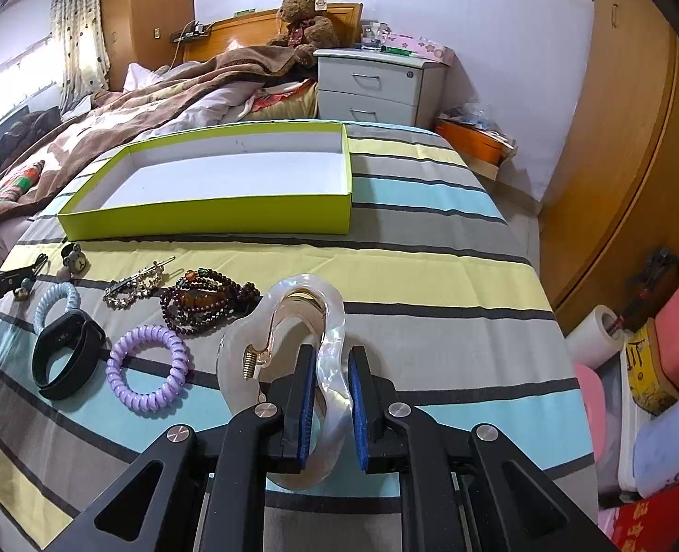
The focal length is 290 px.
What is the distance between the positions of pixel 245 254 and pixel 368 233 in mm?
87

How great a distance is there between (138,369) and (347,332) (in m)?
0.119

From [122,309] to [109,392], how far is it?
0.191 feet

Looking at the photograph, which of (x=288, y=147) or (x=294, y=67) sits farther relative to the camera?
(x=294, y=67)

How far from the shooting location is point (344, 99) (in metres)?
0.900

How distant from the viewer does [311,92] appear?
93.5cm

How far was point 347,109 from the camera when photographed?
924 millimetres

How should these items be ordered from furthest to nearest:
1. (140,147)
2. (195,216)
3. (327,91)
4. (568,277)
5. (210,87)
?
(327,91) → (210,87) → (568,277) → (140,147) → (195,216)

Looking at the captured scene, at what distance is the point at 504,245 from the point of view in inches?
8.03

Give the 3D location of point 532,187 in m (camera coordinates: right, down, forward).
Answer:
(0.954, -0.442, 1.128)

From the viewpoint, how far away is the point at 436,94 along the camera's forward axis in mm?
967

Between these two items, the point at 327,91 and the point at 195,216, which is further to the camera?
the point at 327,91

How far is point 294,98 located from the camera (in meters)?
0.898

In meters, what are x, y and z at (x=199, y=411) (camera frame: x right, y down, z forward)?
(-0.066, 0.064, 0.113)

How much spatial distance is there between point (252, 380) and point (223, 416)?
2.7 centimetres

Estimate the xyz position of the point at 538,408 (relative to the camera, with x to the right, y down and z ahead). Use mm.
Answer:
(111, 71, 117)

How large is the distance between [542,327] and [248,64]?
3.829 ft

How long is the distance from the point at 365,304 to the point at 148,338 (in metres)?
0.126

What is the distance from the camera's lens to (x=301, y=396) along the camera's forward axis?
81 mm

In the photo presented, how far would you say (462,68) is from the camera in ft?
3.077

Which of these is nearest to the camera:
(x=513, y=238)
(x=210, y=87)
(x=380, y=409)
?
(x=380, y=409)

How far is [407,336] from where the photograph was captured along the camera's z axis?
5.82 inches

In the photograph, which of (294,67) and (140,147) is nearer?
(140,147)
